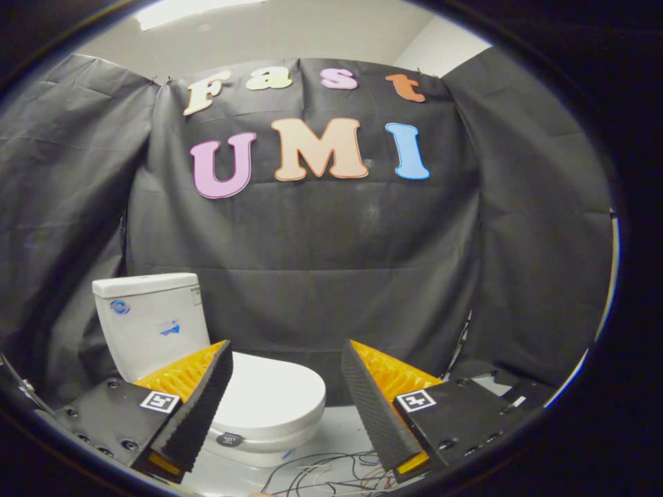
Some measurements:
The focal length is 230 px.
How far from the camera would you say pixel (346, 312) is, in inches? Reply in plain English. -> The camera is separated from pixel (346, 312) by 32.4 in.
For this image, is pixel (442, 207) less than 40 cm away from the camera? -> No
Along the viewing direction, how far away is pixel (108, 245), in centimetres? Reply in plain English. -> The camera is separated from pixel (108, 245) by 59.7 cm.
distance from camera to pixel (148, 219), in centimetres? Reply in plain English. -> The depth of pixel (148, 219) is 73.1 cm.
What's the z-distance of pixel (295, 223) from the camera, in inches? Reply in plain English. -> The camera sees pixel (295, 223) at a depth of 31.3 in.
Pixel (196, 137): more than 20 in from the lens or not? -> Yes
